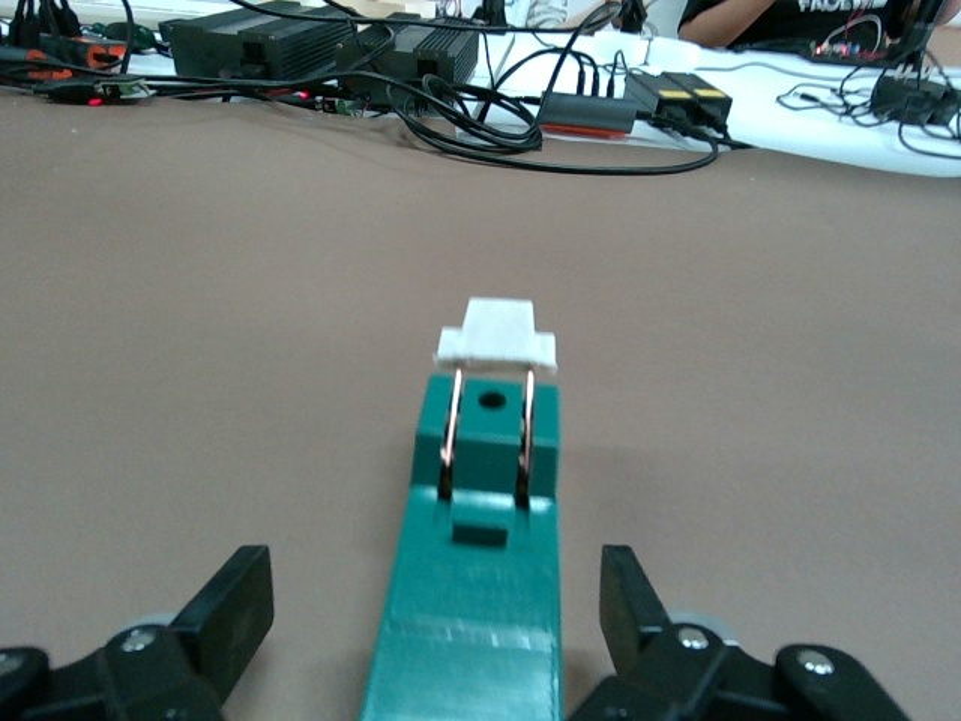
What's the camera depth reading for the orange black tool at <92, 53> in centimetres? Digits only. 62.3
